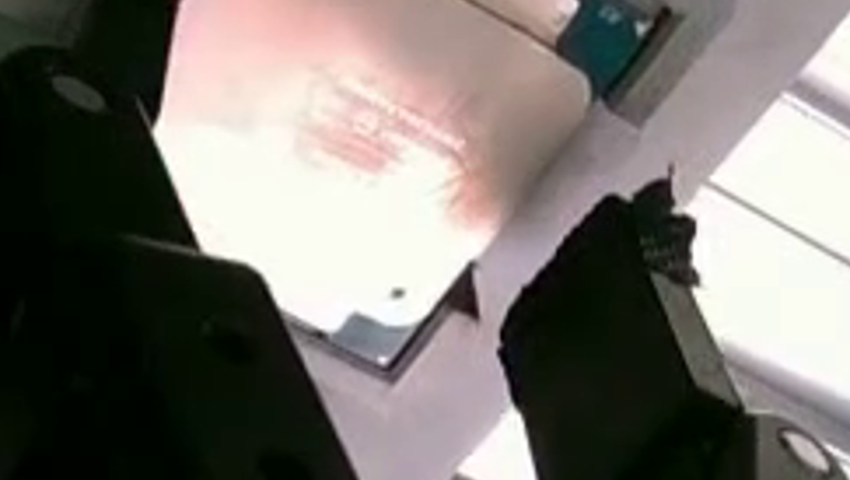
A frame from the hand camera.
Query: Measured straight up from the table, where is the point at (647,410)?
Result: 5.3cm
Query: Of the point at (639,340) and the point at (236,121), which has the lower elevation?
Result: the point at (236,121)
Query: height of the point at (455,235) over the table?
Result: 1.8cm
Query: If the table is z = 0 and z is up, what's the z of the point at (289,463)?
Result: 8.9cm
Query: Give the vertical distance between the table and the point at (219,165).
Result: 1.7cm
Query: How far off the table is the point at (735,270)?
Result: 0.0cm
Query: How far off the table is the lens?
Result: 15.1cm
